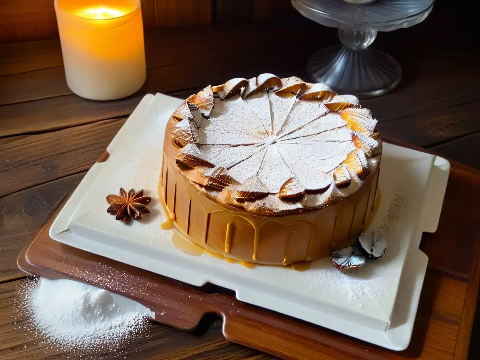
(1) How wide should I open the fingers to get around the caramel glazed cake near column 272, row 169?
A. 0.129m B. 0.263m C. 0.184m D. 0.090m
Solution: C
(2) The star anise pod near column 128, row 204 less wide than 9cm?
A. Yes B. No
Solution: A
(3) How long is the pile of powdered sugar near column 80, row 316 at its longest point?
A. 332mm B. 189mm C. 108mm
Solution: C
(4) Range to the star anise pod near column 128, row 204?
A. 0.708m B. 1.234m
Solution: A
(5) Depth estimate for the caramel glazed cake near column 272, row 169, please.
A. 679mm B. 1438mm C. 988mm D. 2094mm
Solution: A
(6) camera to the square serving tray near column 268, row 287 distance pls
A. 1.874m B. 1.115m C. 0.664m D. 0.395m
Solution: C
